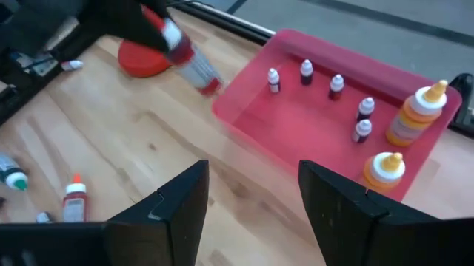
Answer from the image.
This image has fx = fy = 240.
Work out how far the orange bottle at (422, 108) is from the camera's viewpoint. 24.9 cm.
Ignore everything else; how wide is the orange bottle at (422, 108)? 3.7 cm.
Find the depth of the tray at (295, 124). 37.7 cm.
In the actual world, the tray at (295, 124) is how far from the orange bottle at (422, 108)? 16.4 cm.
